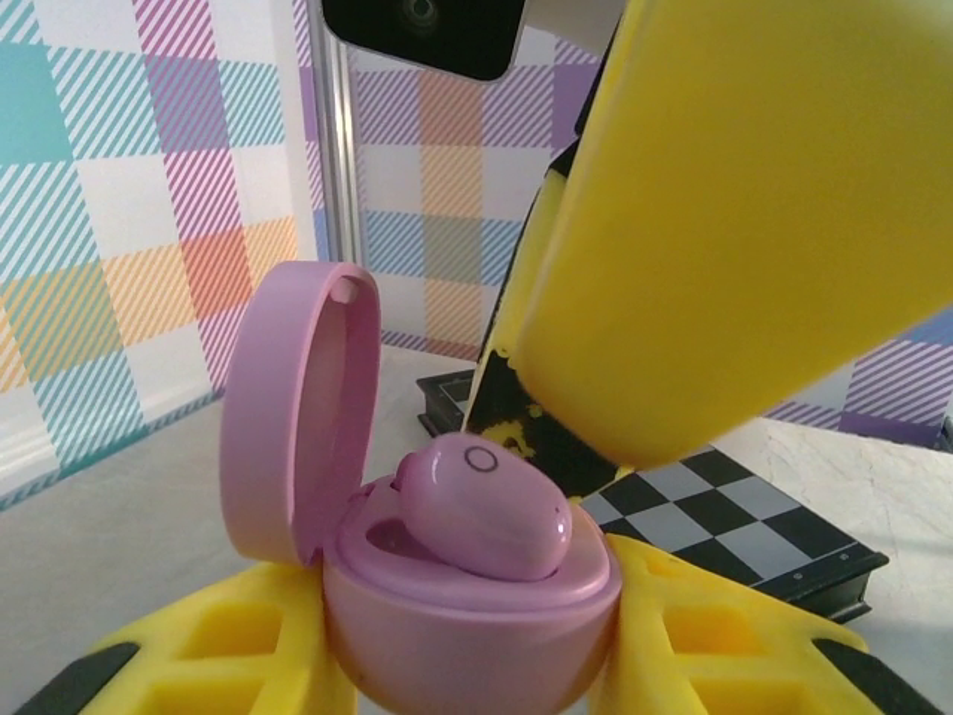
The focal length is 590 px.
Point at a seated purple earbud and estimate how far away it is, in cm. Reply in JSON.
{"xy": [484, 510], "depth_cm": 6.6}
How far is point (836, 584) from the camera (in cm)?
33.4
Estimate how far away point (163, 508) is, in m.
0.47
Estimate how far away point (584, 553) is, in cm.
7.1
